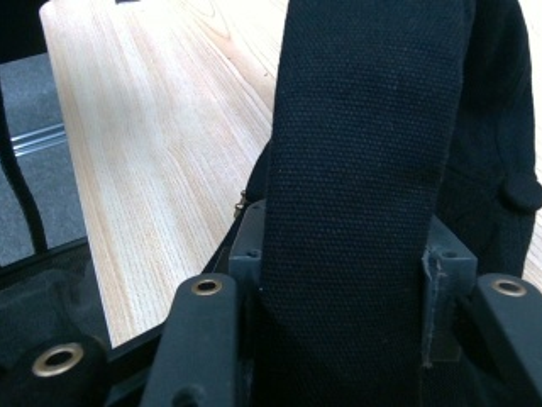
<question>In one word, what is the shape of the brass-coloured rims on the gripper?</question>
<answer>Circular</answer>
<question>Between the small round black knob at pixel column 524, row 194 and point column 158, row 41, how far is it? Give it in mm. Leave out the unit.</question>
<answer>272</answer>
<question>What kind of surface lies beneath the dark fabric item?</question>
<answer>The dark fabric item is over a light, wood-grained tabletop.</answer>
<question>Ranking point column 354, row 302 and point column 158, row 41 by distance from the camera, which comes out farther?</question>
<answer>point column 158, row 41</answer>
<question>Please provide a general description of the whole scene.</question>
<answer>A wide, black, ribbed fabric strap or band runs up the middle of the view between the dark fingers of a gripper. More black fabric lies behind it, with a dark rounded piece at the right edge. Beneath is a pale wood-grained surface, and a grey area is visible on the left.</answer>
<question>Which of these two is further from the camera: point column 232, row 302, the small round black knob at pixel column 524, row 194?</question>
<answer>small round black knob at pixel column 524, row 194</answer>
